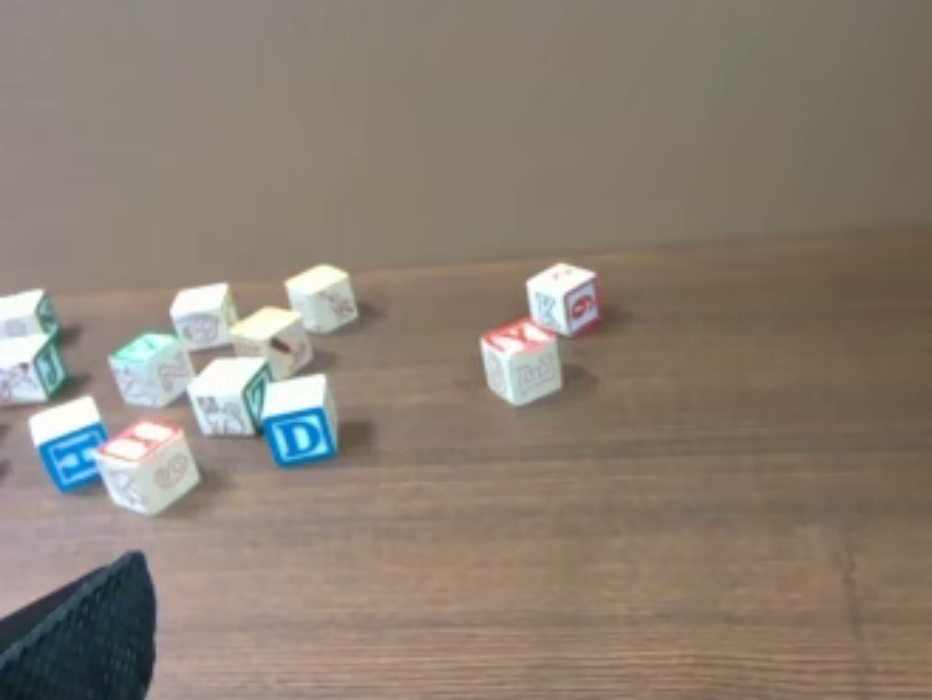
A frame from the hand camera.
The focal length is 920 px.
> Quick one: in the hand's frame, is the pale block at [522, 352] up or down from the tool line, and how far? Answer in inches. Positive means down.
6.2
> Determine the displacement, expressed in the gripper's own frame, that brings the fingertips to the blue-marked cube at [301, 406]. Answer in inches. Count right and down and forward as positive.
(-5.6, 6.6, 11.8)
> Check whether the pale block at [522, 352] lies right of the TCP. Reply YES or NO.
NO.
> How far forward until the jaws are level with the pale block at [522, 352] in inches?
13.2
